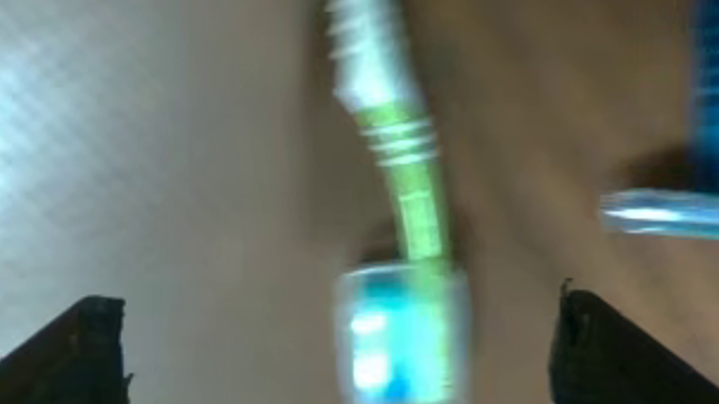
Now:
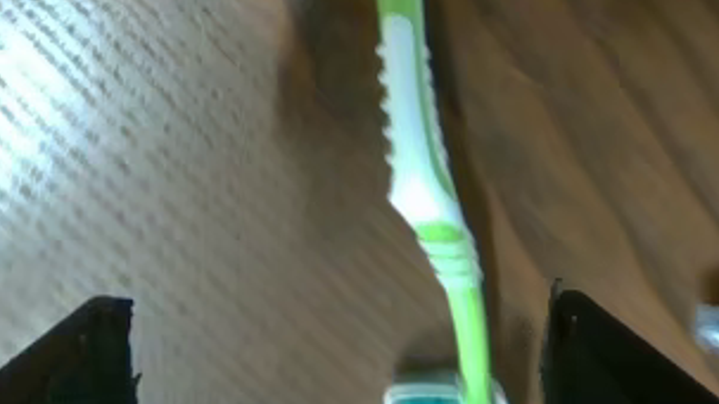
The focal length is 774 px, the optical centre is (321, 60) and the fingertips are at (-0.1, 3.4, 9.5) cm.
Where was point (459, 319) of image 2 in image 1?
[412, 193]
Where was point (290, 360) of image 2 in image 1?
[265, 243]
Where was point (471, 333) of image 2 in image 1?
[425, 206]
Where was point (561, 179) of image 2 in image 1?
[495, 78]
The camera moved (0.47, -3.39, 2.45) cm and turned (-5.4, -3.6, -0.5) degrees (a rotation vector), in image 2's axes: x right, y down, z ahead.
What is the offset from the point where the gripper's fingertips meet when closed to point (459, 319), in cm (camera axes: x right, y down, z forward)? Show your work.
Same point in image 1: (412, 193)
Lens distortion: small
With the camera's turn undone = (412, 193) rotated by (5.4, 3.6, 0.5) degrees = (460, 121)
Disparity in y = 121 - 319 = -198 px
Pixels from centre = 121 - 60 = 61 px
Depth = (focal length · move down - pixels from centre · move ahead) / disparity = (774 · (-3.39) - 61 · 2.45) / (-198) = (-2623.86 - 149.45) / (-198) = -2773.31 / (-198) = 14.0 cm
Right of the camera = (x - centre x) · depth / focal length = (459 - 321) · 14.0 / 774 = 2.5 cm
Down from the camera = (y - centre y) · depth / focal length = (319 - 60) · 14.0 / 774 = 4.7 cm
From the fingertips = (right, down, depth) - fingertips = (2.5, 4.7, 14.0) - (-0.1, 3.4, 9.5) = (2.6, 1.3, 4.5) cm
Between the fingers? no
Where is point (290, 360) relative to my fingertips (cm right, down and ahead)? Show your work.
Same point in image 1: (265, 243)
Lens distortion: small
With the camera's turn undone = (265, 243) rotated by (5.4, 3.6, 0.5) degrees = (313, 167)
Disparity in y = 167 - 360 = -193 px
Pixels from centre = 167 - 60 = 107 px
Depth = (focal length · move down - pixels from centre · move ahead) / disparity = (774 · (-3.39) - 107 · 2.45) / (-193) = (-2623.86 - 262.15) / (-193) = -2886.01 / (-193) = 15.0 cm
Right of the camera = (x - centre x) · depth / focal length = (290 - 321) · 15.0 / 774 = -0.6 cm
Down from the camera = (y - centre y) · depth / focal length = (360 - 60) · 15.0 / 774 = 5.8 cm
From the fingertips = (right, down, depth) - fingertips = (-0.6, 5.8, 15.0) - (-0.1, 3.4, 9.5) = (-0.5, 2.4, 5.5) cm
Between the fingers? no
